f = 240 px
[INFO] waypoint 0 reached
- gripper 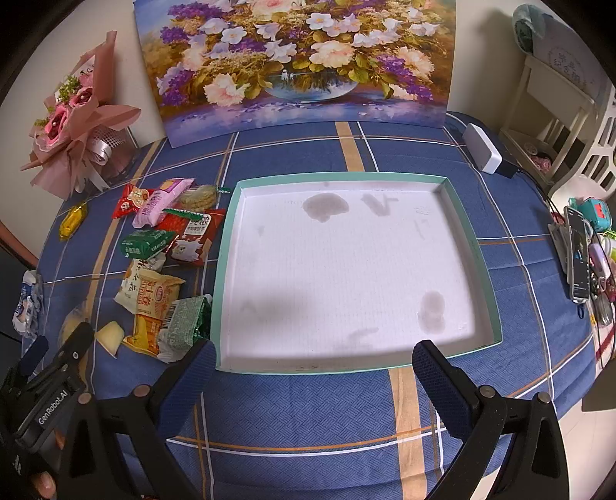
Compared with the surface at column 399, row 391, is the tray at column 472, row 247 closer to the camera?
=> No
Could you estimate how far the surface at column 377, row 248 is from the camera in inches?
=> 10.3
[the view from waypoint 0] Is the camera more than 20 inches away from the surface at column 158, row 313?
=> No
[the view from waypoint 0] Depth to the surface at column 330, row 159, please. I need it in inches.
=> 13.3
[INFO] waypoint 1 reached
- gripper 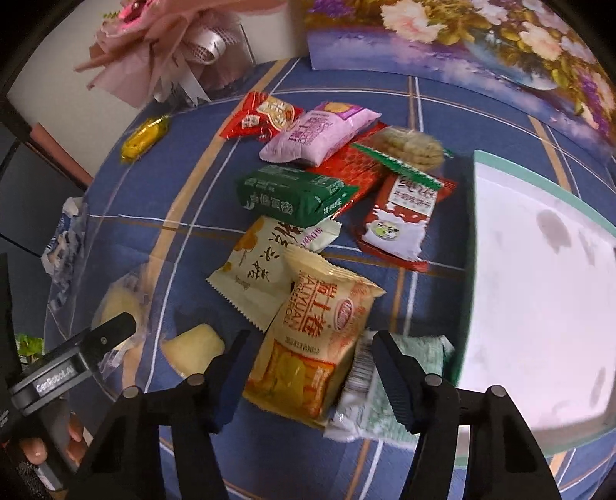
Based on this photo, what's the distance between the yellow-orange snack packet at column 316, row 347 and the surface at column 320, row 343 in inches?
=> 0.1
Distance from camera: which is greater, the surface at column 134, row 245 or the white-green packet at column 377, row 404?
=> surface at column 134, row 245
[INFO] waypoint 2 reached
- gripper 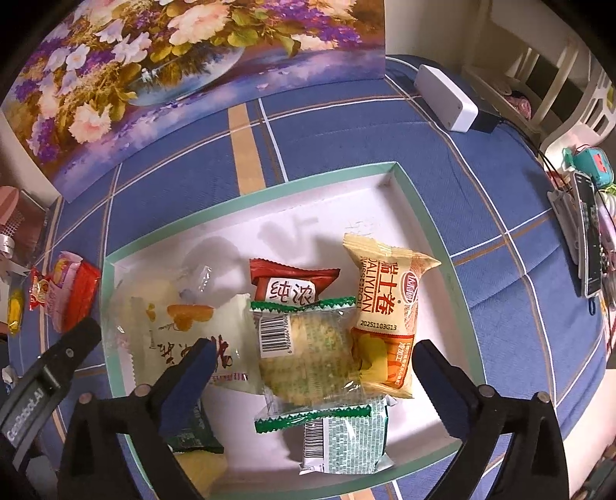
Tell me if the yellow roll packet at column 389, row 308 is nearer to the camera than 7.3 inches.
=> Yes
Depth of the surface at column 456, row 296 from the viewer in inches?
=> 5.7
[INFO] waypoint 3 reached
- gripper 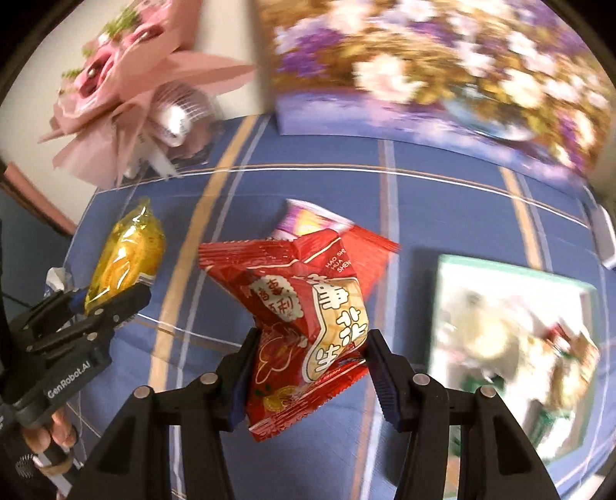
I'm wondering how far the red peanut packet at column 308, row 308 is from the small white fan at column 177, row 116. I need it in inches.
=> 10.3
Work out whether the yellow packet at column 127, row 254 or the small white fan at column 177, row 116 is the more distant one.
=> small white fan
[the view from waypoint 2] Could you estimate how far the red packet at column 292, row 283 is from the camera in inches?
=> 5.9
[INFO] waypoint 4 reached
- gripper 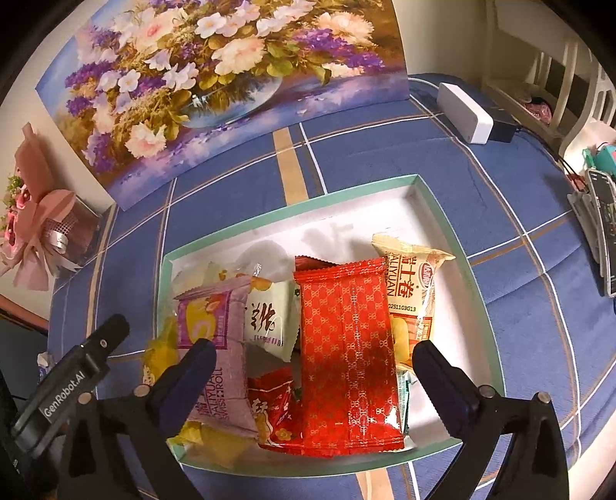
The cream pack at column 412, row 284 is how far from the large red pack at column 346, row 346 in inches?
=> 2.4
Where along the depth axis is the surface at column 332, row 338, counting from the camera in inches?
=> 5.2
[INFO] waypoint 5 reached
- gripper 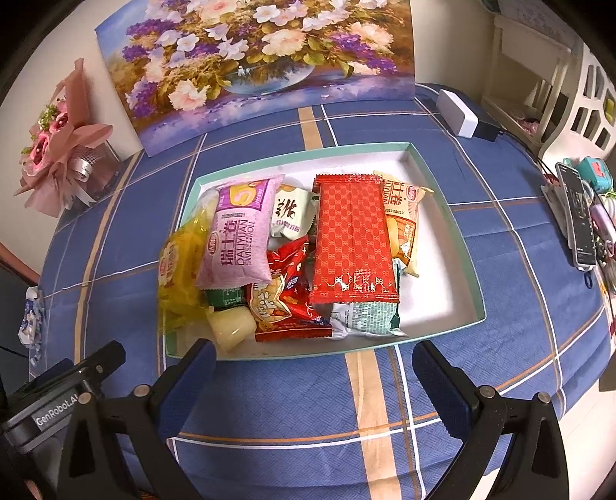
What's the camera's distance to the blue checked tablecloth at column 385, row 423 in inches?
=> 6.4
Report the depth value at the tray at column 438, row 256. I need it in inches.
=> 8.4
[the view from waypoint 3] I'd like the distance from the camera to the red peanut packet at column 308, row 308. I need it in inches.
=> 3.2
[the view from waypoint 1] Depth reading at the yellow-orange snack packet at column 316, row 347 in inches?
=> 4.7
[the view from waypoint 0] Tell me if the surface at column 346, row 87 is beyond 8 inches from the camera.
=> Yes
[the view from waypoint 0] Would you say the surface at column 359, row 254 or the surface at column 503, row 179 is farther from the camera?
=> surface at column 503, row 179
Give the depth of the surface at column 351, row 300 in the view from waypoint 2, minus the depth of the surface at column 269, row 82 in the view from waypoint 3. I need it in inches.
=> -6.3
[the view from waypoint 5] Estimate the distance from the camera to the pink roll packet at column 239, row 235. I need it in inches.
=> 6.3
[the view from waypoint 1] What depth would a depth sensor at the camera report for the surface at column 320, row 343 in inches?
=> 4.8
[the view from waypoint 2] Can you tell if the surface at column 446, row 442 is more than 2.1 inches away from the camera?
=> Yes
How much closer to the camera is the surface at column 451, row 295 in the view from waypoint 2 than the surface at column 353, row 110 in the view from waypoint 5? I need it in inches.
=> 7.8
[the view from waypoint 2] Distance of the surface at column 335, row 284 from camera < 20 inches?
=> Yes
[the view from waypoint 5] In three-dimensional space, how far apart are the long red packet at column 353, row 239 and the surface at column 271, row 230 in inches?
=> 3.1
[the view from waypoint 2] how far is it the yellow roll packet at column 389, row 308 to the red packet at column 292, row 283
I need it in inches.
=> 2.4
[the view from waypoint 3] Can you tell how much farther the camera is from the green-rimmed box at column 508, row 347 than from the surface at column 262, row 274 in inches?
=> 2.0
